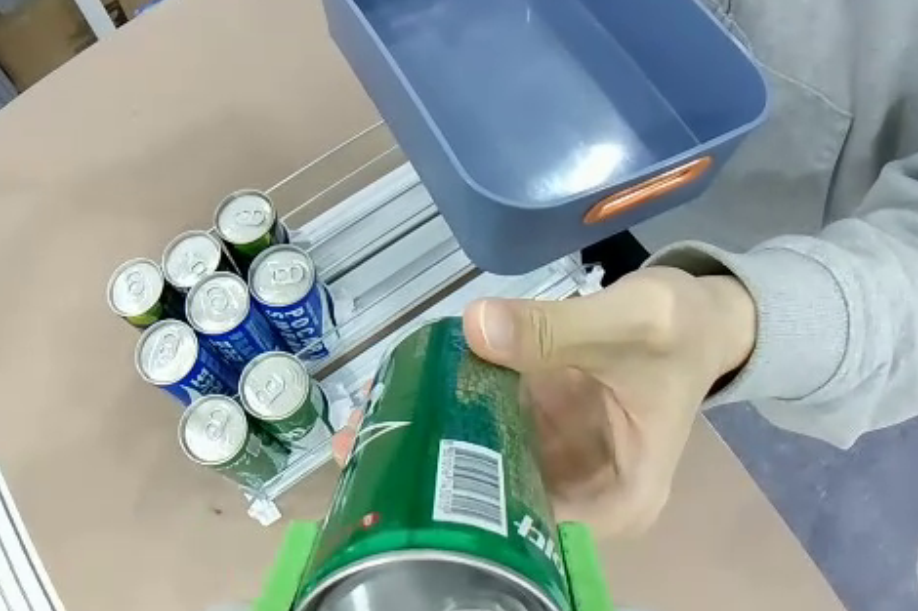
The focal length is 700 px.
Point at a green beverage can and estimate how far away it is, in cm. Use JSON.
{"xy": [219, 440], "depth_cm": 48.4}
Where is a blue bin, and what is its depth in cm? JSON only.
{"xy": [563, 94], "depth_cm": 45.2}
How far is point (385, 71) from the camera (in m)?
0.375
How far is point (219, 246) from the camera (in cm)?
55.1
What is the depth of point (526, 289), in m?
0.656
